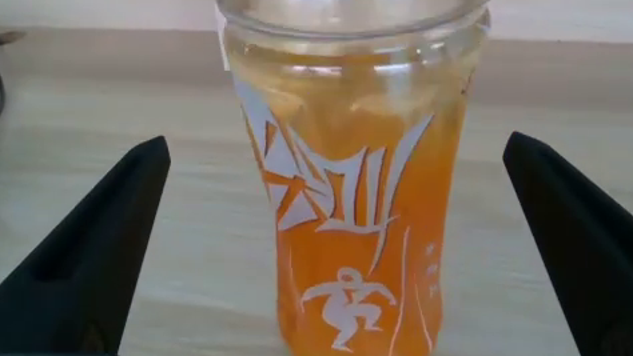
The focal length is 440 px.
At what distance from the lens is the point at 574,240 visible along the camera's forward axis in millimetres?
93

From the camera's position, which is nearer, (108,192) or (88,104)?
(108,192)

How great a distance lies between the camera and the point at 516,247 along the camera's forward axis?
0.802ft

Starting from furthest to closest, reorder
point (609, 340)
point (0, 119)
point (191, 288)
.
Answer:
point (0, 119)
point (191, 288)
point (609, 340)

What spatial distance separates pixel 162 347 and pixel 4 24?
22.32 inches

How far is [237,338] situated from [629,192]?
0.826ft

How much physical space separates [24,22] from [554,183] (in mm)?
660

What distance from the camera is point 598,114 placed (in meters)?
0.334

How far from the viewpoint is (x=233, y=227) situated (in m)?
0.265

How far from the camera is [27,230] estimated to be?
275mm

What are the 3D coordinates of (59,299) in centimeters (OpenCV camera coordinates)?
(-4.3, 2.0, 7.2)

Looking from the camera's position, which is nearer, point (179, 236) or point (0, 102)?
point (179, 236)

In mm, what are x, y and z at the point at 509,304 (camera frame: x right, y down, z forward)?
(95, 63, 219)

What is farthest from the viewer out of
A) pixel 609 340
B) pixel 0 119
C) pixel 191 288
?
pixel 0 119

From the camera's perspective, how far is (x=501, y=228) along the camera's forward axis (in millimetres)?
254

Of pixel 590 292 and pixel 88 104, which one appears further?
pixel 88 104

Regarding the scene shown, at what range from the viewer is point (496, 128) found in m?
0.325

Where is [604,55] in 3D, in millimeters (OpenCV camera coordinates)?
(260, -112, 395)

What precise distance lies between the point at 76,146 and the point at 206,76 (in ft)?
0.440

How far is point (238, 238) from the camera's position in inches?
10.17

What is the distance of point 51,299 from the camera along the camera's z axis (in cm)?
7.2

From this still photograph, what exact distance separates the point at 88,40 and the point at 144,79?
148mm

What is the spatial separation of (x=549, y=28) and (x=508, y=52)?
0.044 metres
